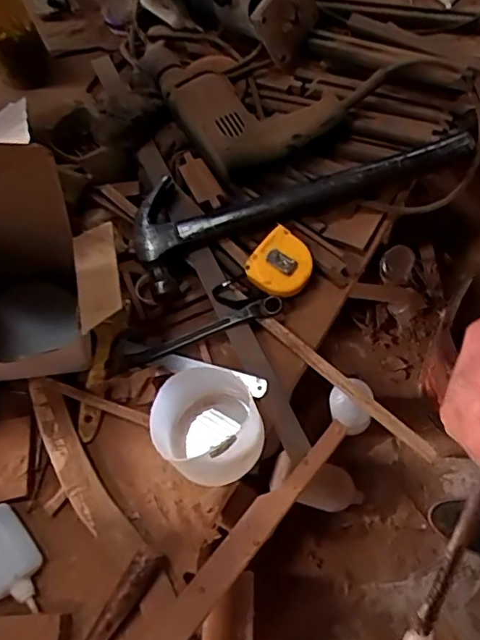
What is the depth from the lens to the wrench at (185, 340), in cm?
57.2
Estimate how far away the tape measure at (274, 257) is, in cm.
58.9
